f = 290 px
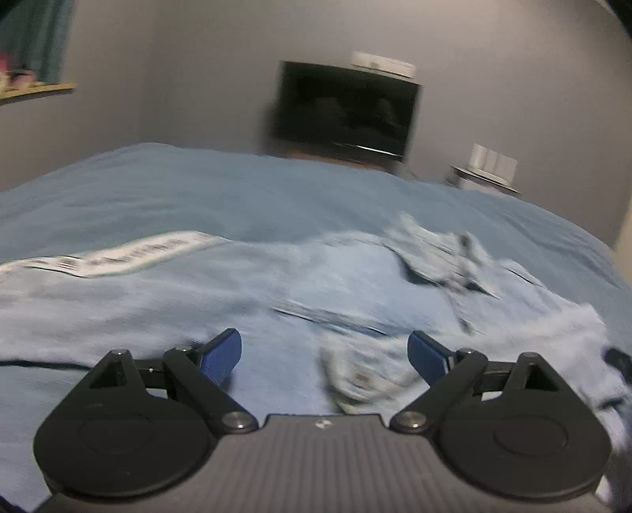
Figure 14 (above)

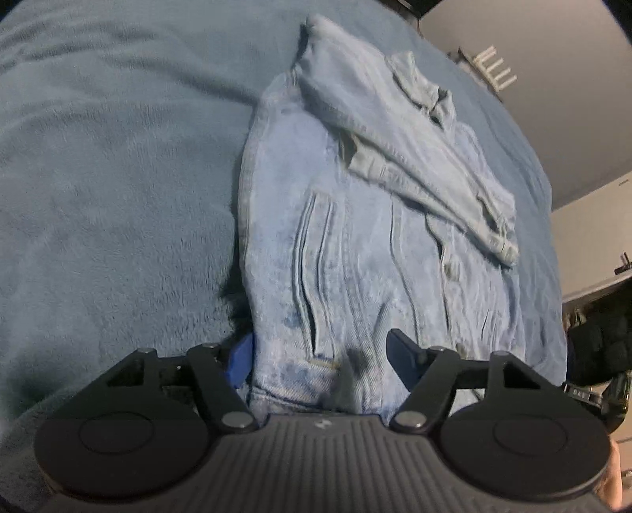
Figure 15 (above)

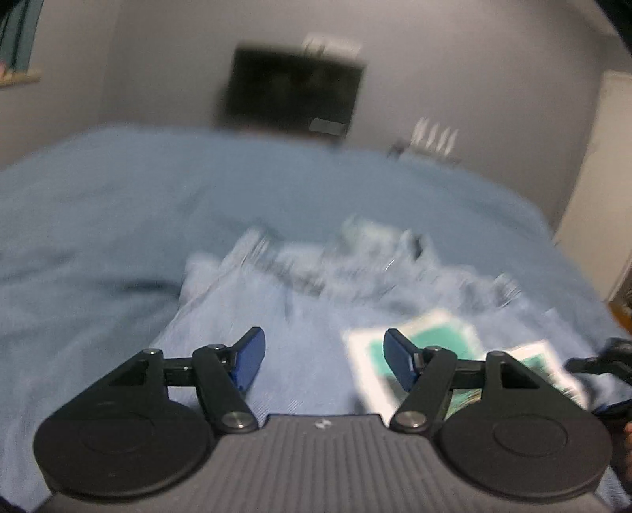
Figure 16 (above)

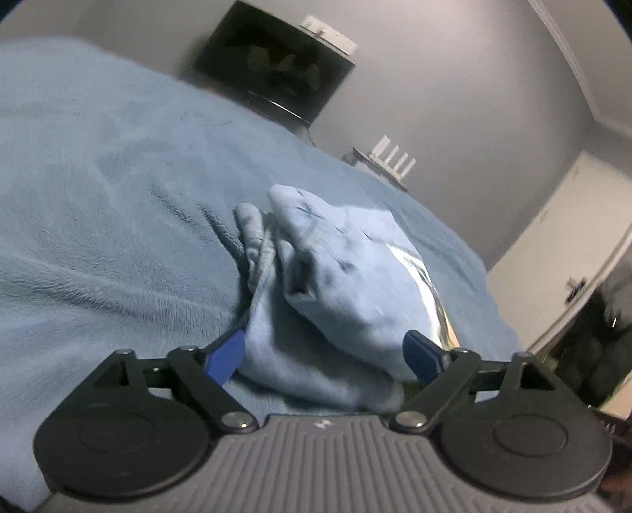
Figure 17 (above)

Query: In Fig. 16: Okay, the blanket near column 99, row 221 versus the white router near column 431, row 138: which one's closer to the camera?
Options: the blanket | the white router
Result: the blanket
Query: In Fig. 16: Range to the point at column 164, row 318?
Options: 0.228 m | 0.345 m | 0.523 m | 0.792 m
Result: 0.228 m
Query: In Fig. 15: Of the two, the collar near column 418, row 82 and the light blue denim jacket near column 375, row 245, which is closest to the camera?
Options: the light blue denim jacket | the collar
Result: the light blue denim jacket
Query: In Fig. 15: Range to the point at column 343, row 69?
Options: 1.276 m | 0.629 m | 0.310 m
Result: 0.310 m
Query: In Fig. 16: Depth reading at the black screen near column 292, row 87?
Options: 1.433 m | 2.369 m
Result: 1.433 m
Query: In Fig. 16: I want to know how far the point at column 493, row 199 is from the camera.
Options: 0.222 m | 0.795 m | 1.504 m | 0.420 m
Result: 0.795 m
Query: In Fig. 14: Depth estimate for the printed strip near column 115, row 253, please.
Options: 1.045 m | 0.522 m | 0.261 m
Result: 0.261 m
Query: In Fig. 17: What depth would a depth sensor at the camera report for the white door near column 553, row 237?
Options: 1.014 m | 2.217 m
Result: 2.217 m
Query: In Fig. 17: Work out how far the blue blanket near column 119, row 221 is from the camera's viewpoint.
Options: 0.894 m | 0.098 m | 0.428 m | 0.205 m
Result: 0.205 m
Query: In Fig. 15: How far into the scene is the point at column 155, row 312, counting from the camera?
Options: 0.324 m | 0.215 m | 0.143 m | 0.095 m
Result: 0.143 m
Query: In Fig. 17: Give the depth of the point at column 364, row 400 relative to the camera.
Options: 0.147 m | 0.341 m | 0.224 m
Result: 0.224 m
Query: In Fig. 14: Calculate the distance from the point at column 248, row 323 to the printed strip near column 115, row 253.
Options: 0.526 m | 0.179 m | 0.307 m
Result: 0.179 m
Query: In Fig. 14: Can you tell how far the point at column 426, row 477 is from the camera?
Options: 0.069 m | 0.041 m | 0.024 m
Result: 0.041 m
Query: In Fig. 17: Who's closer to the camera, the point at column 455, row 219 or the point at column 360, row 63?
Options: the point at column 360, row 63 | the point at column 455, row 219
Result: the point at column 360, row 63
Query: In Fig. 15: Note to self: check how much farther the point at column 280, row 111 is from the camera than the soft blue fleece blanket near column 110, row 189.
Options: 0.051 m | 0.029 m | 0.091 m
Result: 0.091 m
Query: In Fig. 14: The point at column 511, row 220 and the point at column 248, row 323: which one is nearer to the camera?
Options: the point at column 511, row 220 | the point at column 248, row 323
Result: the point at column 248, row 323
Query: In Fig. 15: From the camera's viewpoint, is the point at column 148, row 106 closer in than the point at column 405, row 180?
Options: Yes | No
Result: Yes
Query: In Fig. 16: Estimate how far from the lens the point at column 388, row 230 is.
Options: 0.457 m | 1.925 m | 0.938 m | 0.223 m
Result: 0.457 m
